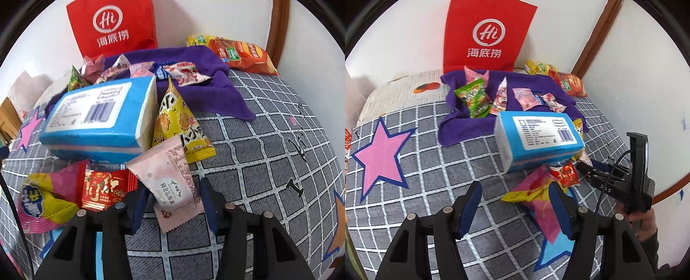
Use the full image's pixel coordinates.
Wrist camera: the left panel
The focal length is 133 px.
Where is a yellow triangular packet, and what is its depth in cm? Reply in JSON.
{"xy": [179, 127], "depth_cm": 11.9}
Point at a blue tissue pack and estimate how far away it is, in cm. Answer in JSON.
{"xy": [97, 121], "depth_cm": 10.1}
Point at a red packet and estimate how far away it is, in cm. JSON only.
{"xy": [103, 189], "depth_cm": 10.3}
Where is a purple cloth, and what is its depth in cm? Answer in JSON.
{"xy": [218, 94], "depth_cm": 15.7}
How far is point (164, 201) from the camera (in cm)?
10.1
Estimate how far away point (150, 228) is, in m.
0.102
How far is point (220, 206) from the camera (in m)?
0.076
